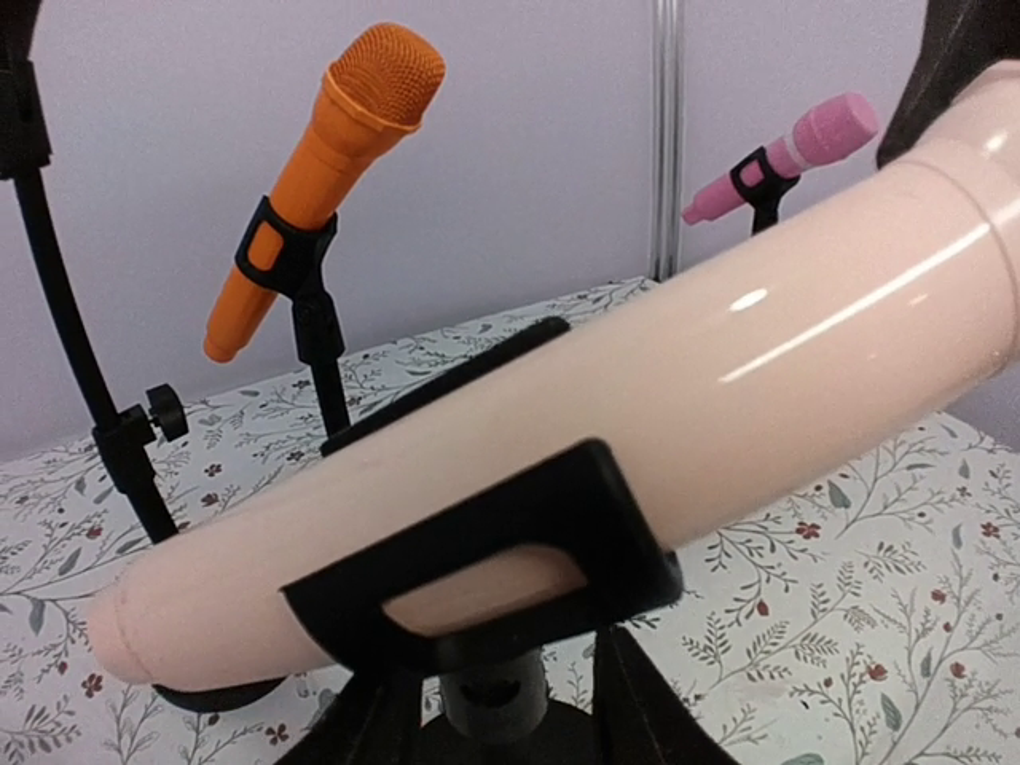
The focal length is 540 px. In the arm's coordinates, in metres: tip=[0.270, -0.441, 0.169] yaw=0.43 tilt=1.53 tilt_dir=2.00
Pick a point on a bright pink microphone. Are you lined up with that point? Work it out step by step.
Bright pink microphone: pixel (840, 123)
Spot straight below the gripper: (507, 650)
Error right in the picture: about 0.232 m
Error up in the picture: about 0.287 m
Picture right, in the arm's axes = (cos(yaw), sin(yaw)) = (cos(0.43), sin(0.43)) = (0.909, 0.417)
Picture up, in the arm's axes = (-sin(yaw), cos(yaw)) = (-0.417, 0.909)
Move = error right * picture right + error up * picture up = 0.232 * (0.909, 0.417) + 0.287 * (-0.417, 0.909) = (0.091, 0.358) m
New position = tip + move = (0.270, -0.441) + (0.091, 0.358) = (0.361, -0.083) m
Length of the move = sqrt(0.091^2 + 0.358^2) = 0.369 m
Lined up (within 0.02 m)? 0.369 >= 0.02, so no
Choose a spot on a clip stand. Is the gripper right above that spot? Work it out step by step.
Clip stand: pixel (770, 190)
Spot straight below the gripper: (507, 650)
Error right in the picture: about 0.214 m
Error up in the picture: about 0.355 m
Picture right, in the arm's axes = (cos(yaw), sin(yaw)) = (cos(0.43), sin(0.43)) = (0.909, 0.417)
Picture up, in the arm's axes = (-sin(yaw), cos(yaw)) = (-0.417, 0.909)
Move = error right * picture right + error up * picture up = 0.214 * (0.909, 0.417) + 0.355 * (-0.417, 0.909) = (0.046, 0.412) m
New position = tip + move = (0.270, -0.441) + (0.046, 0.412) = (0.316, -0.029) m
Length of the move = sqrt(0.046^2 + 0.412^2) = 0.415 m
Lined up (within 0.02 m)? 0.415 >= 0.02, so no
